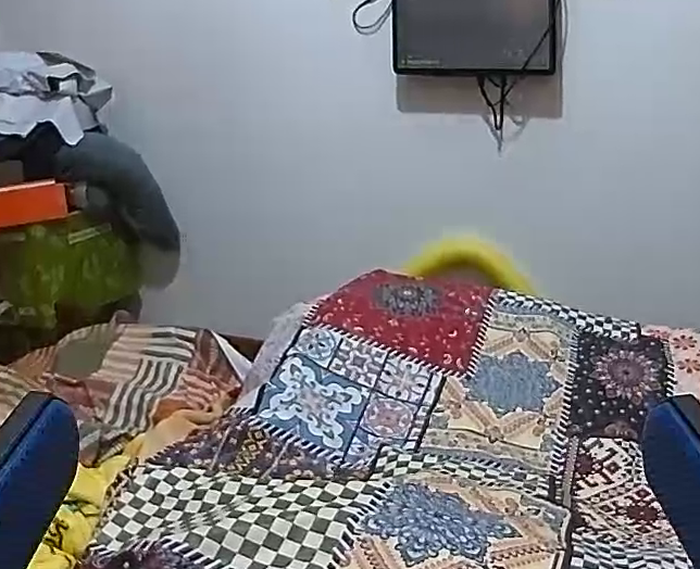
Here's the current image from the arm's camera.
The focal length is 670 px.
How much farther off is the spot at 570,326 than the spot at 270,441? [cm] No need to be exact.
20 centimetres.
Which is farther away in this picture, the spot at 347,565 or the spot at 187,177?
The spot at 187,177.
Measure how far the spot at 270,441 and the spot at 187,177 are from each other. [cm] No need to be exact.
132 centimetres.
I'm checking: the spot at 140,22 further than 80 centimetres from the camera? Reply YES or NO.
YES.
